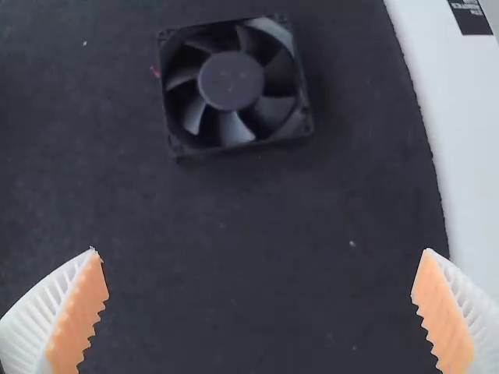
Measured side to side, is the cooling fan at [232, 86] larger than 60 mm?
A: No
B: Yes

B

